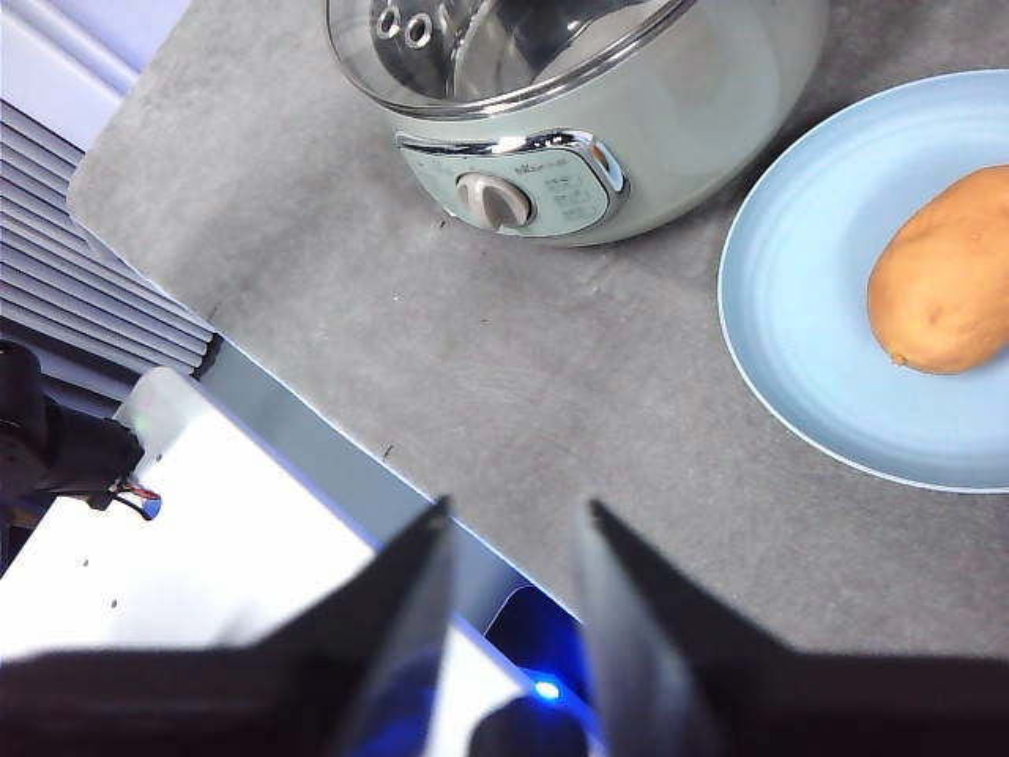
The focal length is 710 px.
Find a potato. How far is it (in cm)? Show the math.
Position in the image: (940, 275)
Opposite edges: (938, 196), (938, 372)
Apparent size = 372 − 196 = 176 px
True size ≈ 7.2 cm
Distance from the camera = focal length × true size ÷ apparent size = 710 × 7.2 ÷ 176 = 29.0 cm
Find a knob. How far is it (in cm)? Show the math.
Position in the image: (495, 204)
Opposite edges: (459, 196), (532, 211)
Apparent size = √((532 − 459)² + (211 − 196)²) = 75 px
True size ≈ 3.8 cm
Distance from the camera = focal length × true size ÷ apparent size = 710 × 3.8 ÷ 75 = 36.0 cm
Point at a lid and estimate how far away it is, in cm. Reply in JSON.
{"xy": [435, 59], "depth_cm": 41.1}
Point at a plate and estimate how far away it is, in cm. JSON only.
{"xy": [817, 220], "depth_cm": 36.1}
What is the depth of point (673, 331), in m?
0.38
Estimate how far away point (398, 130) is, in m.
0.36
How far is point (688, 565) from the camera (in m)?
0.34
